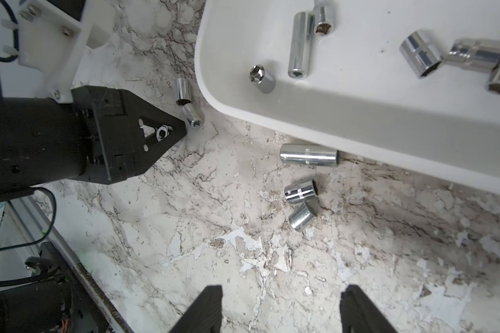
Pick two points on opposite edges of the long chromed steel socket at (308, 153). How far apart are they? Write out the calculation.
Actual span ~ 4.9 cm
Edge pixels: (279, 152), (339, 156)
Apparent span = sqrt((339 - 279)**2 + (156 - 152)**2) = 60 px
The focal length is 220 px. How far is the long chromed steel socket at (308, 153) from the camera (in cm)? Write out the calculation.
Distance = focal length * actual span / apparent span = 220 * 4.9 / 60 = 18.0 cm
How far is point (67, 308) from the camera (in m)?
0.310
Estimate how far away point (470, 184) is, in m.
0.095
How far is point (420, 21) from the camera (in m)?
0.161
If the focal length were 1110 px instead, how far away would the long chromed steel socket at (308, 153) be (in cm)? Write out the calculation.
Distance = focal length * actual span / apparent span = 1110 * 4.9 / 60 = 90.7 cm
